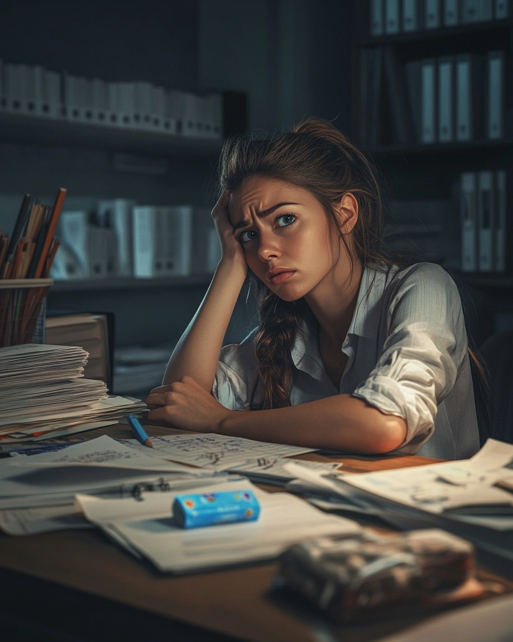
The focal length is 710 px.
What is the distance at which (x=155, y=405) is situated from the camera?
3.95 ft

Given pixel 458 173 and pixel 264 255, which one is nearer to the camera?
pixel 264 255

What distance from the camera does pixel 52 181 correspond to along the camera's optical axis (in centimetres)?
275

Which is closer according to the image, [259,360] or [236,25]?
[259,360]

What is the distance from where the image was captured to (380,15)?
8.93 feet

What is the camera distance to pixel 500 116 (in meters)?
2.53

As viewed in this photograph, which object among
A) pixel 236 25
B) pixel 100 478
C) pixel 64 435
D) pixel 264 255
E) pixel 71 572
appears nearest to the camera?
pixel 71 572

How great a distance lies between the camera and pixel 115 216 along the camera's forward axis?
268 cm

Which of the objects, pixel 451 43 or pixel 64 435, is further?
pixel 451 43

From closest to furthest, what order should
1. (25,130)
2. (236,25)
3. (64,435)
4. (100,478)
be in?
(100,478) → (64,435) → (25,130) → (236,25)

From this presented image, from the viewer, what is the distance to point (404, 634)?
17.2 inches

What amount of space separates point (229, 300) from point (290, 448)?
562 mm

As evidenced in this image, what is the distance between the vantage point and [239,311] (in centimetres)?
173

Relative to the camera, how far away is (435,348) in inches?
43.1

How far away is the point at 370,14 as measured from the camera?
108 inches

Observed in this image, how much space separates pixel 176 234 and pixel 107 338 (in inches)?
39.4

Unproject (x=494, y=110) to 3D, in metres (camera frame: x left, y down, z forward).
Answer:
(-0.85, -0.75, 2.54)

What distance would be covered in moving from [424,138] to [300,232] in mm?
1535

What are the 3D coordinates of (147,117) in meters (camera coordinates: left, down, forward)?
(0.41, -0.77, 2.70)

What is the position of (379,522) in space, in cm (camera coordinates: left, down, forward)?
(-11, 18, 65)

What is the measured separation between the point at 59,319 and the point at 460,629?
4.98 ft

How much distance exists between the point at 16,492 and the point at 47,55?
7.72 ft

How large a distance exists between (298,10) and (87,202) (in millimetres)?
1263
